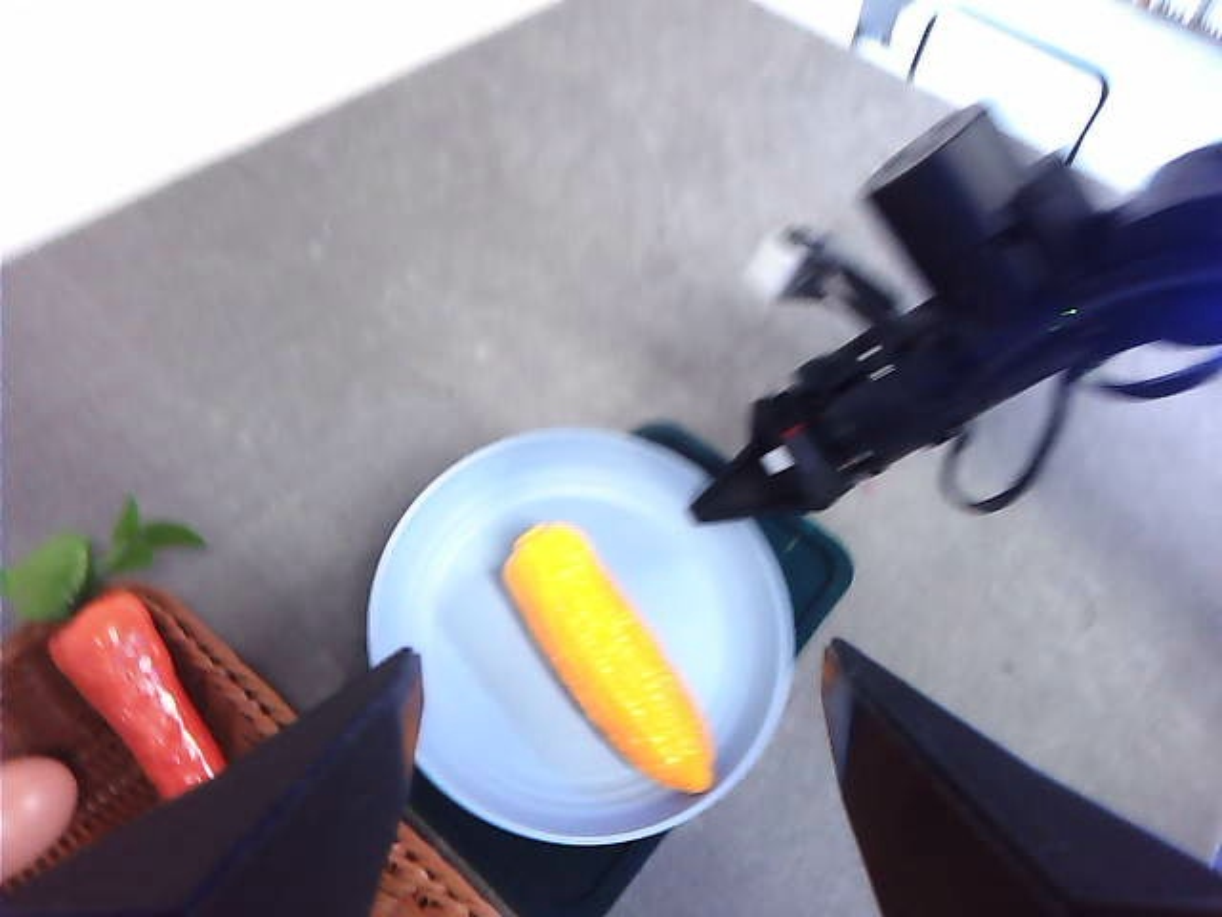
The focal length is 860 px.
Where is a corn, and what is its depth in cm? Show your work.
Position in the image: (606, 656)
Endpoints: (525, 532), (694, 791)
Size in pixels = √((694 - 525)² + (791 - 532)²) = 309 px
Physical size ≈ 15.1 cm
Distance from the camera = focal length × physical size / size in pixels = 860 × 15.1 / 309 = 42.0 cm
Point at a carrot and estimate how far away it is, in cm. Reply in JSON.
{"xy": [136, 688], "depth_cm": 36.5}
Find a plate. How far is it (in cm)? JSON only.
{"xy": [461, 631], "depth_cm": 46.1}
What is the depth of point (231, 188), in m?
0.664
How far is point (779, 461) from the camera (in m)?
0.429
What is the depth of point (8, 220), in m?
0.586
